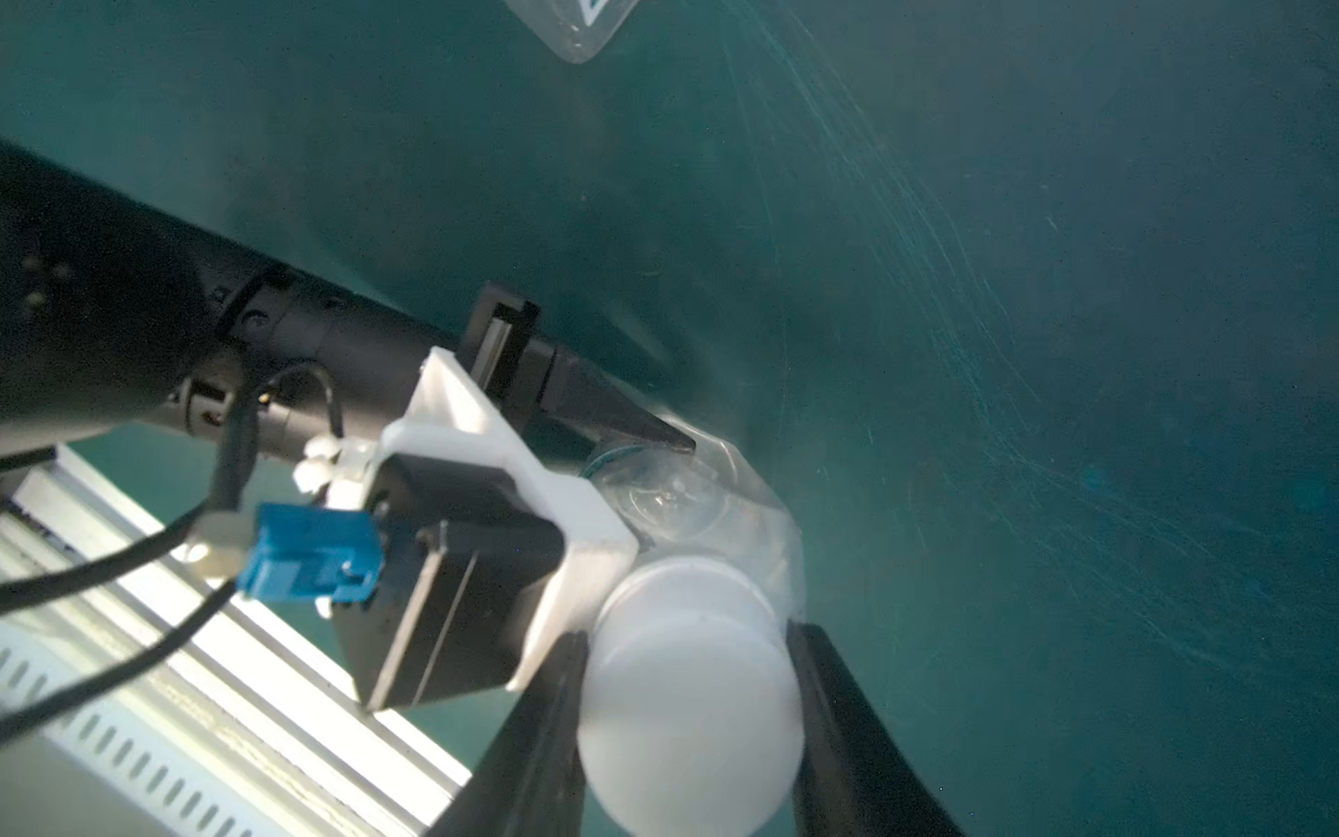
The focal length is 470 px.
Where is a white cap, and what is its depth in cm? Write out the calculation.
Pixel: (690, 736)
Edges: (582, 697), (798, 697)
Size in the image = 798 - 582 = 216 px
Real size ~ 3.8 cm
Distance from the camera = focal length * real size / size in the image = 470 * 3.8 / 216 = 8.3 cm
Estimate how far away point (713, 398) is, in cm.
24.4
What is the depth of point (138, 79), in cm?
22.5
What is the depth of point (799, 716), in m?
0.082
